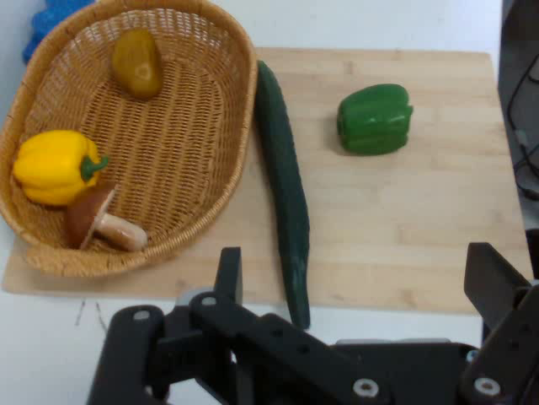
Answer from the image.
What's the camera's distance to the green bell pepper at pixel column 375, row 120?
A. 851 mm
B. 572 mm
B
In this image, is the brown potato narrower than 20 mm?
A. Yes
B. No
B
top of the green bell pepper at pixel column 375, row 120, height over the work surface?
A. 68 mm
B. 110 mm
A
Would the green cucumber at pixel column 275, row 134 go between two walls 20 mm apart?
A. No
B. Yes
A
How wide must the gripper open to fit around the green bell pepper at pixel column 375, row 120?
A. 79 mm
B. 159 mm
A
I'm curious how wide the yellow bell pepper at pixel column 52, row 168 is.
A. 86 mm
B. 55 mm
A
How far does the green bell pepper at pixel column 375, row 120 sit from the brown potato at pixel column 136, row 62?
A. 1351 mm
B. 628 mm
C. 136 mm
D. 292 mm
D
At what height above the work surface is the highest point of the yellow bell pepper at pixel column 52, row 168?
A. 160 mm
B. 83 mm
B
